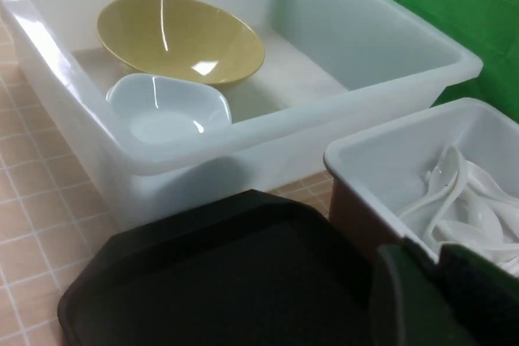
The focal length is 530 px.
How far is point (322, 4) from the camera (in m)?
0.875
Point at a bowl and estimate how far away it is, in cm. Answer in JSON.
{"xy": [169, 34], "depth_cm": 77.1}
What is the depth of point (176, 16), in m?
0.772
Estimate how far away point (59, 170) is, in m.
0.579
